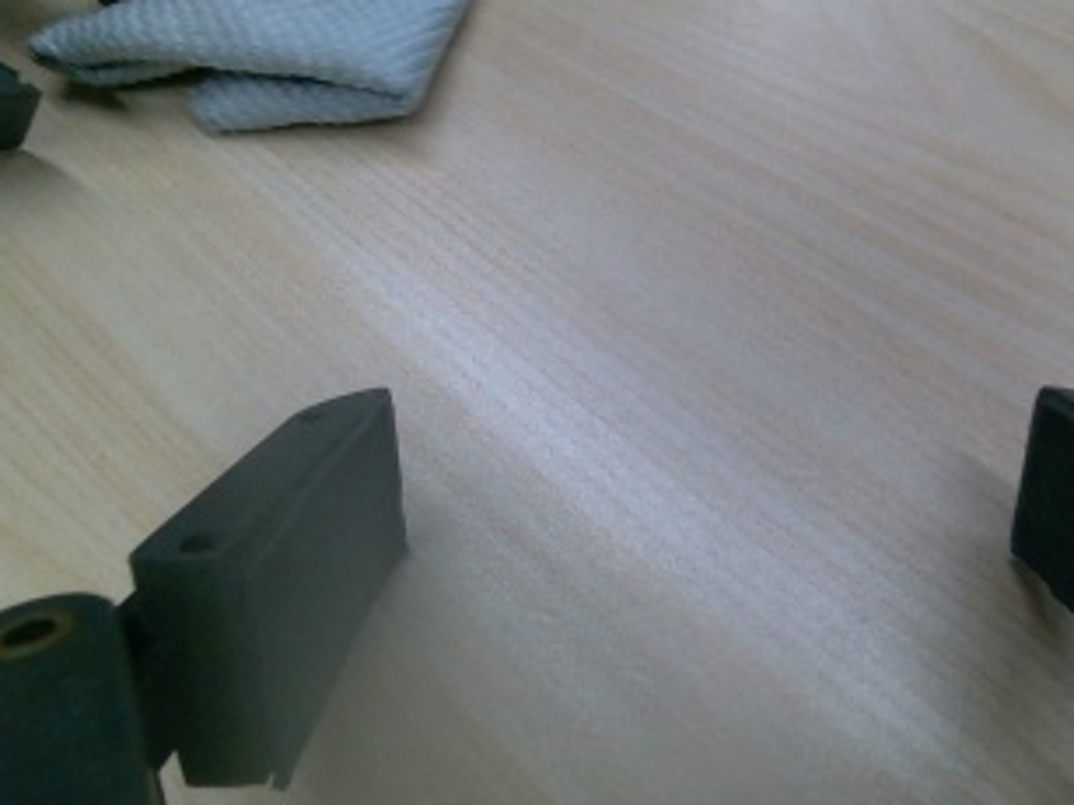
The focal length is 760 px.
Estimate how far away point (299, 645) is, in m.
0.07
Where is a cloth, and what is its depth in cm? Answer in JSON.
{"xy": [316, 36], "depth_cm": 13.7}
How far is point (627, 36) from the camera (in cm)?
15.1
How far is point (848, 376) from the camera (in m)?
0.11
